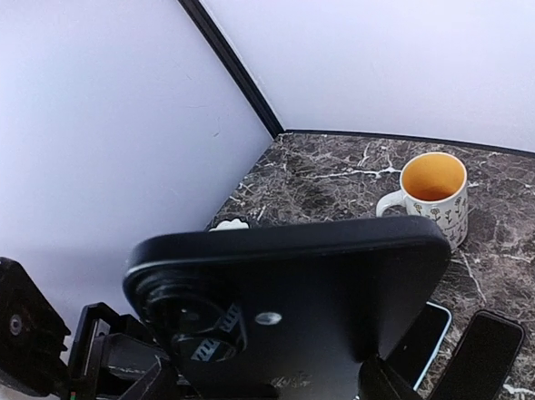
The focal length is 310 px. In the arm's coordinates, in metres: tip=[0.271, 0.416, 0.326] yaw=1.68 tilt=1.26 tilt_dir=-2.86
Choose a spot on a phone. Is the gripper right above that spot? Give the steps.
Phone: pixel (463, 395)
Where the gripper would land: (269, 376)
Offset right in the picture ~ 0.087 m
Offset up in the picture ~ 0.014 m (as if seen from straight overhead; perspective puts the point's pixel below the landing spot)
Picture right, in the arm's axes = (cos(yaw), sin(yaw)) = (cos(1.68), sin(1.68)) = (-0.109, 0.994)
Picture up, in the arm's axes = (-sin(yaw), cos(yaw)) = (-0.994, -0.109)
Move = offset right * picture right + offset up * picture up = 0.087 * (-0.109, 0.994) + 0.014 * (-0.994, -0.109) = (-0.023, 0.085) m
Target = tip + move = (0.271, 0.416) + (-0.023, 0.085) = (0.248, 0.501) m
Length of the move = sqrt((-0.023)**2 + 0.085**2) = 0.088 m
Lined up (within 0.02 m)? 0.088 >= 0.02, so no
